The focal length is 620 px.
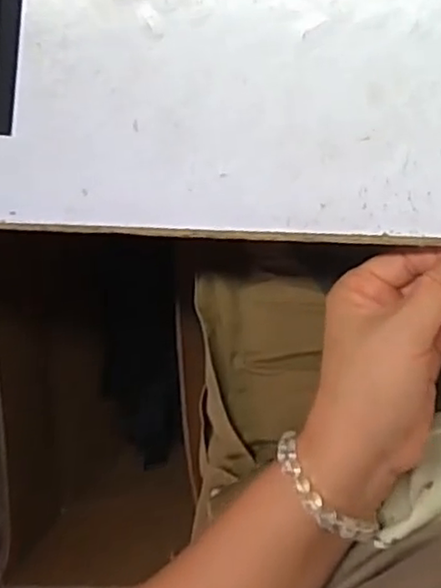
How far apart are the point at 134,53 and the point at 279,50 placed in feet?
0.256

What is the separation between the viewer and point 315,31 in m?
0.291

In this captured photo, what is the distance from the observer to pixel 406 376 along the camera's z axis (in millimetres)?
299

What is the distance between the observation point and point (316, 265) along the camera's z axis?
44.4cm

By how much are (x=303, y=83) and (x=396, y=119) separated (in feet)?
0.168

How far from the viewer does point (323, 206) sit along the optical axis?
0.313 metres

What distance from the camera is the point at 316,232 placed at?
0.318 meters

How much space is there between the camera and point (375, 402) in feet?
0.990

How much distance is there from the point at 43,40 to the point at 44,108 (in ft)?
0.120

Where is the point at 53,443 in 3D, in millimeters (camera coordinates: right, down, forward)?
(-209, 179, 967)

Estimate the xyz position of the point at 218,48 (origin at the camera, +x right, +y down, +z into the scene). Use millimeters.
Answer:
(-2, -126, 307)

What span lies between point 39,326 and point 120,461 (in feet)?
0.886

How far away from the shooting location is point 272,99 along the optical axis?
0.307 meters

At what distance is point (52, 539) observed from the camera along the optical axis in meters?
0.976

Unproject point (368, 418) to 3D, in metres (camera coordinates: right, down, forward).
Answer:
(0.070, 0.054, 0.302)

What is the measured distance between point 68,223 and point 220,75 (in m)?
0.114

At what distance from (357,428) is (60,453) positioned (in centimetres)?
73.9

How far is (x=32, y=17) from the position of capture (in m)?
0.332
